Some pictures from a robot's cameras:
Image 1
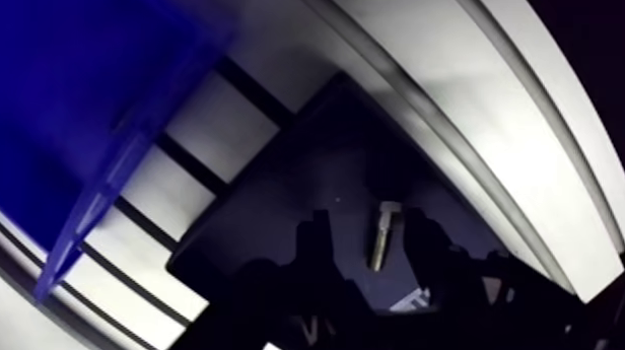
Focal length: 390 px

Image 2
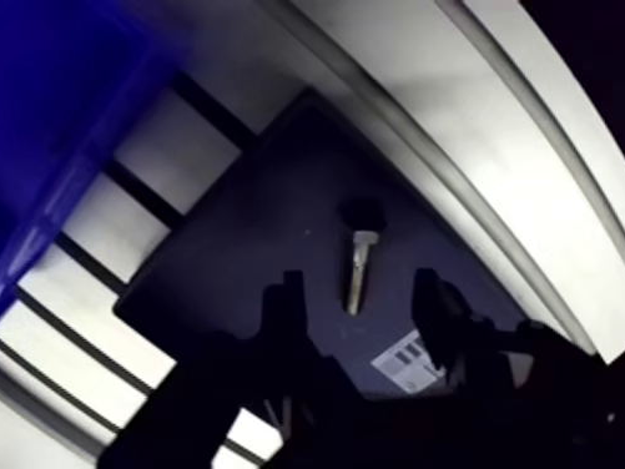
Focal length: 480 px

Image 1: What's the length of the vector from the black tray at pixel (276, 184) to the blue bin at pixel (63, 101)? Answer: Approximately 12.6 cm.
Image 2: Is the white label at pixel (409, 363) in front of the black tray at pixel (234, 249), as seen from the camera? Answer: no
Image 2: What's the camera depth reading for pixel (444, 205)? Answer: Somewhere near 20.8 cm.
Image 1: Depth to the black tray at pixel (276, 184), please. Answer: 16.3 cm or so.
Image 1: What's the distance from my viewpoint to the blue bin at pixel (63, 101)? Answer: Maybe 17.5 cm.
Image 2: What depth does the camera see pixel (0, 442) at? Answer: That's 27.1 cm.
